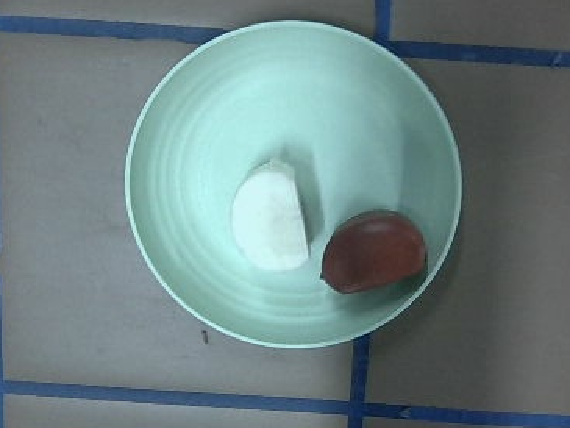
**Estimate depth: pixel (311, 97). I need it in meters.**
0.447 m

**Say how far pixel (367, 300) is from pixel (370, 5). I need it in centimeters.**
18.4 cm

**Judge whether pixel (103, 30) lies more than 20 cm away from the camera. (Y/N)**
Y

